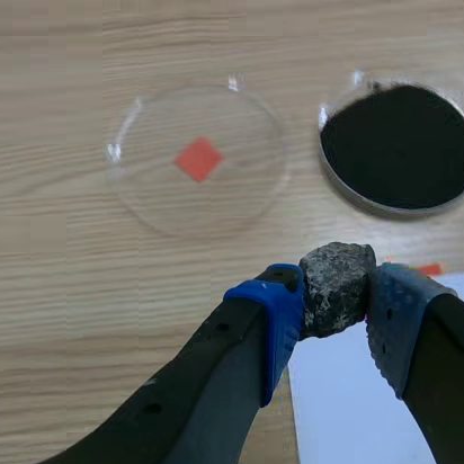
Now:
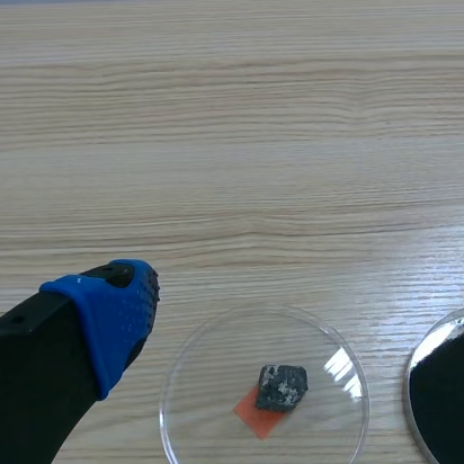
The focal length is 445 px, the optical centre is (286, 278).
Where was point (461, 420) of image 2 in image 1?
[365, 158]
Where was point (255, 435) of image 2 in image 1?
[191, 179]
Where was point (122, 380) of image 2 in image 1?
[71, 144]
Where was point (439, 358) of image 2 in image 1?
[350, 113]
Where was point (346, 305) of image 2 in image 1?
[270, 76]
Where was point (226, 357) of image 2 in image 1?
[164, 121]
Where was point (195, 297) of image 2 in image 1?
[132, 75]
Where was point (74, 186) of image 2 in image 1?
out of view
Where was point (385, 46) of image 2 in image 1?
out of view
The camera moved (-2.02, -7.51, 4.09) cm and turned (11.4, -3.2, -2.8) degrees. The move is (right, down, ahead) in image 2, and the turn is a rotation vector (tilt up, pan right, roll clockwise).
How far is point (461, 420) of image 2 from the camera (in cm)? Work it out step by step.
In image 1: (365, 158)
Lens distortion: small
Corrected for the turn = (365, 158) rotated by (-11.4, 3.2, 2.8) degrees = (392, 253)
Disparity in y = 253 - 420 = -167 px
Pixels from centre = 253 - 278 = -25 px
Depth = (focal length * move down - pixels from centre * move ahead) / disparity = (445 * (-7.51) - (-25) * 4.09) / (-167) = (-3341.95 - (-102.25)) / (-167) = -3239.7 / (-167) = 19.4 cm
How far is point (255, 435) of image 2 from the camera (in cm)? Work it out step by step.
In image 1: (191, 179)
Lens distortion: small
Corrected for the turn = (191, 179) rotated by (-11.4, 3.2, 2.8) degrees = (221, 266)
Disparity in y = 266 - 435 = -169 px
Pixels from centre = 266 - 278 = -12 px
Depth = (focal length * move down - pixels from centre * move ahead) / disparity = (445 * (-7.51) - (-12) * 4.09) / (-169) = (-3341.95 - (-49.08)) / (-169) = -3292.87 / (-169) = 19.5 cm
